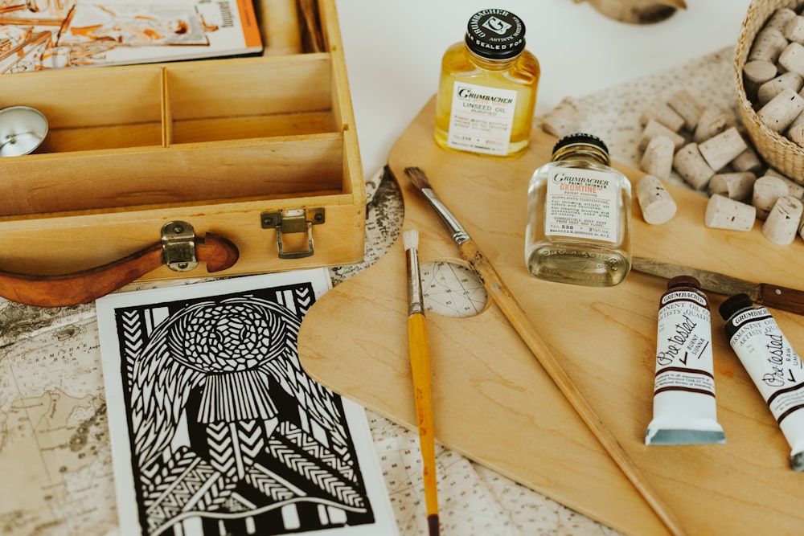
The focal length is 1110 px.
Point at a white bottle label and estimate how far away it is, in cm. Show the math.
Pixel: (582, 204)
Edges: (547, 183), (618, 229)
Apparent size = √((618 − 547)² + (229 − 183)²) = 85 px
Actual size ≈ 5.1 cm
Distance from the camera = focal length × actual size ÷ apparent size = 1110 × 5.1 ÷ 85 = 66.6 cm
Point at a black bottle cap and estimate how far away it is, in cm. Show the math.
Pixel: (495, 34)
Edges: (466, 30), (524, 39)
Apparent size = √((524 − 466)² + (39 − 30)²) = 59 px
Actual size ≈ 3.7 cm
Distance from the camera = focal length × actual size ÷ apparent size = 1110 × 3.7 ÷ 59 = 69.6 cm
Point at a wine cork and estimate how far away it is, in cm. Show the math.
Pixel: (654, 200)
Edges: (643, 177), (665, 222)
Apparent size = √((665 − 643)² + (222 − 177)²) = 50 px
Actual size ≈ 3.3 cm
Distance from the camera = focal length × actual size ÷ apparent size = 1110 × 3.3 ÷ 50 = 73.3 cm
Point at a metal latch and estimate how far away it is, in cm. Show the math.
Pixel: (293, 226)
Edges: (263, 228), (323, 222)
Apparent size = √((323 − 263)² + (228 − 222)²) = 60 px
Actual size ≈ 3.7 cm
Distance from the camera = focal length × actual size ÷ apparent size = 1110 × 3.7 ÷ 60 = 68.5 cm
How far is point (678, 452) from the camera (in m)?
0.629
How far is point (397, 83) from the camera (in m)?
0.838
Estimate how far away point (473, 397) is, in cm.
64.7
